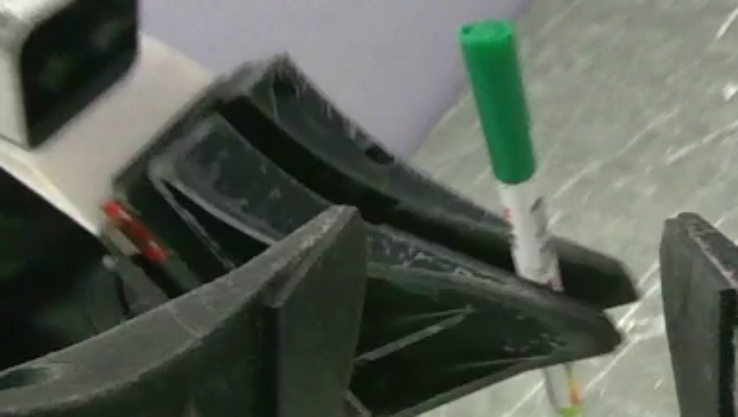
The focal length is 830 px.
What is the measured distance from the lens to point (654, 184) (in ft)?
1.845

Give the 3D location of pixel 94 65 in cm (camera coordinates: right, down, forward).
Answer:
(-6.6, -3.6, 22.0)

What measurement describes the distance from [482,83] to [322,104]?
3.01 inches

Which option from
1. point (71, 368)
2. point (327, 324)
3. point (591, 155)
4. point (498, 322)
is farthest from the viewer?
point (591, 155)

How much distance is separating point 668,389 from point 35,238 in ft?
1.119

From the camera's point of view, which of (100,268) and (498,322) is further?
(100,268)

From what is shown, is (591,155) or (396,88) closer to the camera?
(591,155)

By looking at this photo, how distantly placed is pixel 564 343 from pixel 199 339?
0.467ft

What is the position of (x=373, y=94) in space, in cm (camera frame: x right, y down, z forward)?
(0.7, -11.3, 82.9)

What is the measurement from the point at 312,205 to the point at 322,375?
0.099 meters

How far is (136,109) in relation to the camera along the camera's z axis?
23.3cm

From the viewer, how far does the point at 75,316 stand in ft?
0.970

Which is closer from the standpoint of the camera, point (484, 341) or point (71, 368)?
point (71, 368)

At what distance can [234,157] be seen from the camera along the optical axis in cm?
22.3

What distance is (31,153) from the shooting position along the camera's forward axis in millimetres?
216

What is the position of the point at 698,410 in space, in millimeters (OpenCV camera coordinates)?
(46, 28, 111)

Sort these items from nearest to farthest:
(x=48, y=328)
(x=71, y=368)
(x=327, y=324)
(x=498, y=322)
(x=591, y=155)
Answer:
(x=71, y=368), (x=327, y=324), (x=498, y=322), (x=48, y=328), (x=591, y=155)

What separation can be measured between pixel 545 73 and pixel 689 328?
0.657 m

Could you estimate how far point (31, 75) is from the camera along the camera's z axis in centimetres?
20.2

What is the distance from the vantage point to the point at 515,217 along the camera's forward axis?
202 mm

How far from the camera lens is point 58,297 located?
297 mm

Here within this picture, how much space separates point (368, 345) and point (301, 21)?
1.918ft

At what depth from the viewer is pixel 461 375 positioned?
0.784ft
